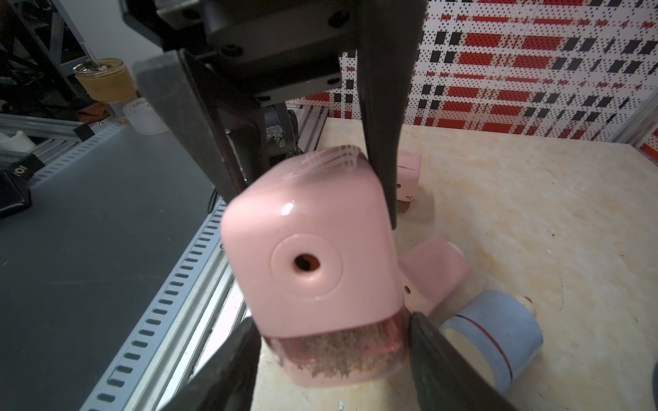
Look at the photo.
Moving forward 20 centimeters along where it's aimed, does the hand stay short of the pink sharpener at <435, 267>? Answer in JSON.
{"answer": false}

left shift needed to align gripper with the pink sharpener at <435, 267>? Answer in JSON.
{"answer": false}

